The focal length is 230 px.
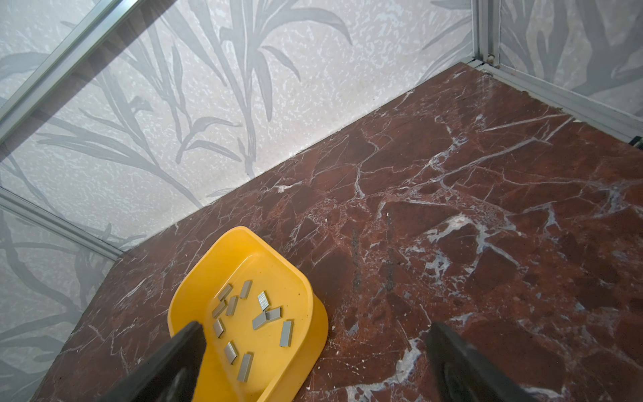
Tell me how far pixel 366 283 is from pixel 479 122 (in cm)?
28.8

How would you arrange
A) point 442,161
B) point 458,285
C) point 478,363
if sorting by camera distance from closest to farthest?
1. point 478,363
2. point 458,285
3. point 442,161

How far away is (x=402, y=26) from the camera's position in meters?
0.458

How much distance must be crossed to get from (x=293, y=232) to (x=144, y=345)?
13.62 inches

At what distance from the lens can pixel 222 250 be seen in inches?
15.41

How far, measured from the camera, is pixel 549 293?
7.75 inches

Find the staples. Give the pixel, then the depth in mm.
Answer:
(263, 300), 335 mm

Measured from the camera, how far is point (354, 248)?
32.2 centimetres

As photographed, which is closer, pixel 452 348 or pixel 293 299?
pixel 452 348

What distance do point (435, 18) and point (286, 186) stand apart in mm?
438

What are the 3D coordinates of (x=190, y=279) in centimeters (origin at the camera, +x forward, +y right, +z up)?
(37.0, -20.1, -11.8)

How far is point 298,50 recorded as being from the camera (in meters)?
0.473

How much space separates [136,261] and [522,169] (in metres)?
0.897

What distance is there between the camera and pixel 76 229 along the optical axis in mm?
724

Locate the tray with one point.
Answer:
(299, 278)

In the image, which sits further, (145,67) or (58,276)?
(58,276)

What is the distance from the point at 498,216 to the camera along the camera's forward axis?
0.834ft

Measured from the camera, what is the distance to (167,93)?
1.662 ft

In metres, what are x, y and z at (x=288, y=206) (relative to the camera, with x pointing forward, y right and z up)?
(0.458, -0.050, -0.008)
